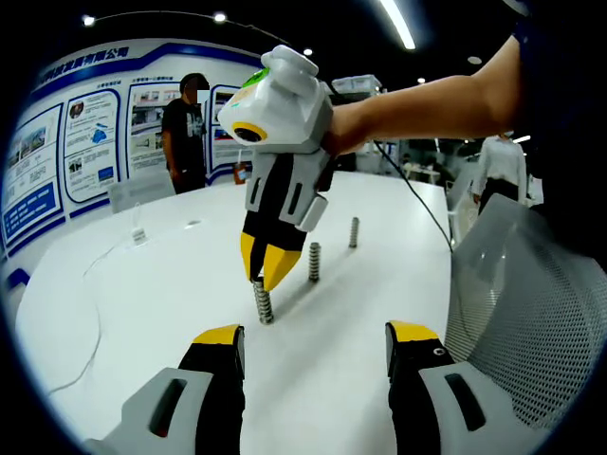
- which of the spot at pixel (x=363, y=252) and the spot at pixel (x=389, y=220) does the camera see from farther away
- The spot at pixel (x=389, y=220)
- Would you say the spot at pixel (x=267, y=282) or the spot at pixel (x=171, y=218) is farther from the camera?
- The spot at pixel (x=171, y=218)
- Not the pixel distance, the real one: how far is the spot at pixel (x=275, y=275) from the spot at pixel (x=153, y=326) in m?
- Around 0.176 m
- Please determine how far apart the spot at pixel (x=171, y=218) and the spot at pixel (x=158, y=159) are. Report lengths in m.
- Around 1.666 m
- Please determine how far apart the spot at pixel (x=389, y=220) and the spot at pixel (x=363, y=252) are. Report lengths in m.
- Around 0.221 m
- Is the spot at pixel (x=275, y=275) less than 0.1 m out from the lens?
- No
- The spot at pixel (x=153, y=326) and the spot at pixel (x=158, y=159): which of them is farther from the lens?
- The spot at pixel (x=158, y=159)
